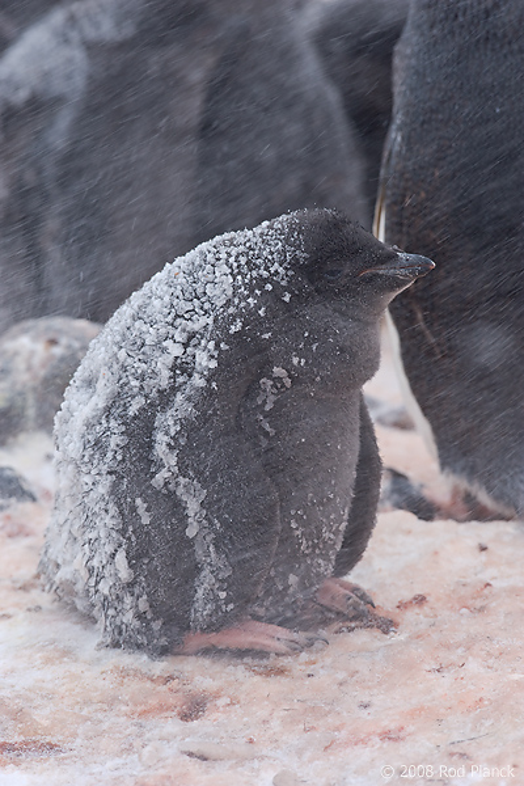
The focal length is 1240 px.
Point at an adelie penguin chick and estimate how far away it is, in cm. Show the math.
Pixel: (225, 442)
Edge pixels: (139, 646), (324, 210)
Apparent size = sqrt((324 - 139)^2 + (646 - 210)^2) = 474 px
Actual size ≈ 34.0 cm
Distance = focal length * actual size / apparent size = 1240 * 34.0 / 474 = 88.9 cm
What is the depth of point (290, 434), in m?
0.899
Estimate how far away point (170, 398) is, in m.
0.879
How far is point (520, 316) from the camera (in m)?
1.147
